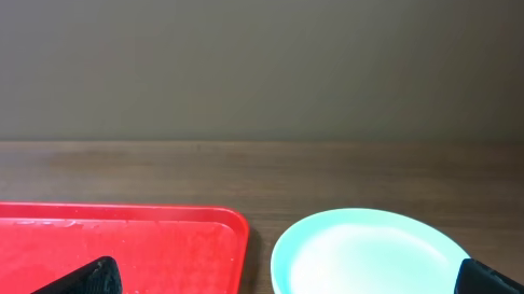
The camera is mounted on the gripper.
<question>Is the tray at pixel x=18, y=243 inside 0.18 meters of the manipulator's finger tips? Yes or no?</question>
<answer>No</answer>
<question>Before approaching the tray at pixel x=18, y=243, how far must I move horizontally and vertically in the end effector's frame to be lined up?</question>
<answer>0.294 meters left, 0.182 meters down</answer>
